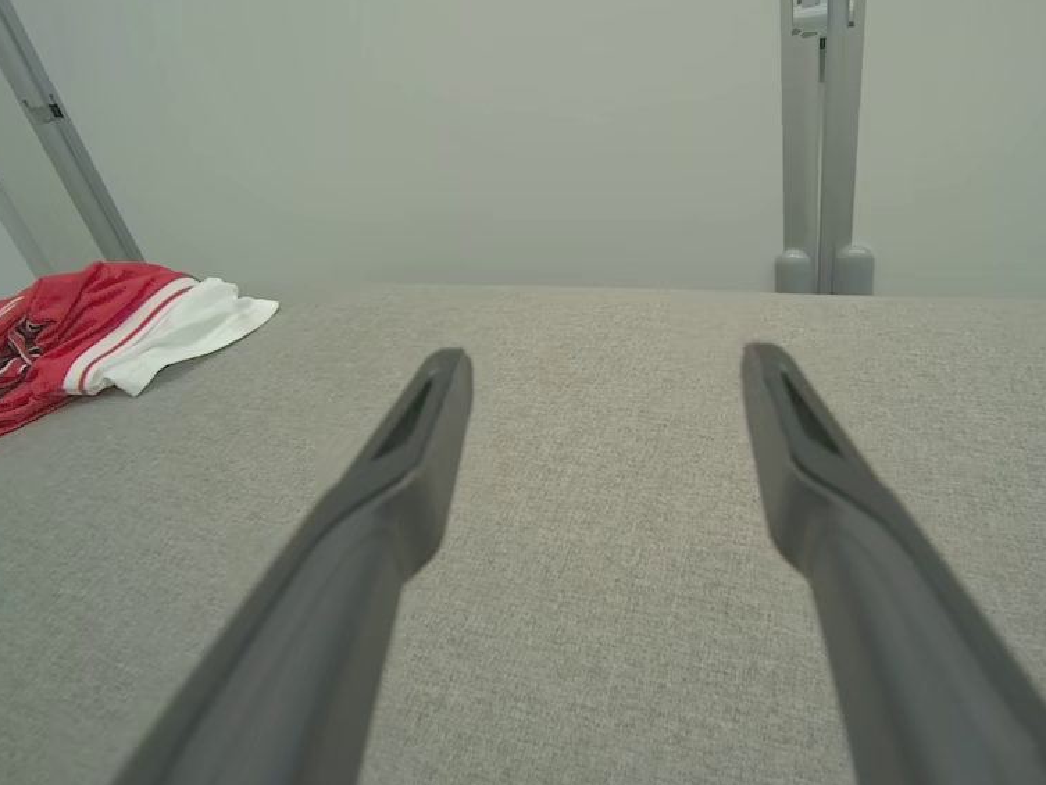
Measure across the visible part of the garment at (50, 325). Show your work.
Actual size ≈ 7.9 cm
Edges: (36, 283), (73, 396)
Size in pixels = √((73 - 36)² + (396 - 283)²) = 119 px
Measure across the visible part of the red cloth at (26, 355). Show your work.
Actual size ≈ 8.0 cm
Edges: (0, 302), (53, 409)
Size in pixels = √((53 - 0)² + (409 - 302)²) = 119 px
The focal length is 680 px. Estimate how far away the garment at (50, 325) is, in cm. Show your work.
Depth = focal length × actual size / size in pixels = 680 × 7.9 / 119 = 45.1 cm
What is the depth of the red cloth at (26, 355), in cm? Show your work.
Depth = focal length × actual size / size in pixels = 680 × 8.0 / 119 = 45.7 cm
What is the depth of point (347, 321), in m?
0.48
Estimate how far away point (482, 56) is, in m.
0.71
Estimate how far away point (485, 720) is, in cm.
21.7
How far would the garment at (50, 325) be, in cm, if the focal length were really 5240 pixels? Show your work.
Depth = focal length × actual size / size in pixels = 5240 × 7.9 / 119 = 347.9 cm
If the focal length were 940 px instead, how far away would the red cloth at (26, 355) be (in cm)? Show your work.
Depth = focal length × actual size / size in pixels = 940 × 8.0 / 119 = 63.2 cm
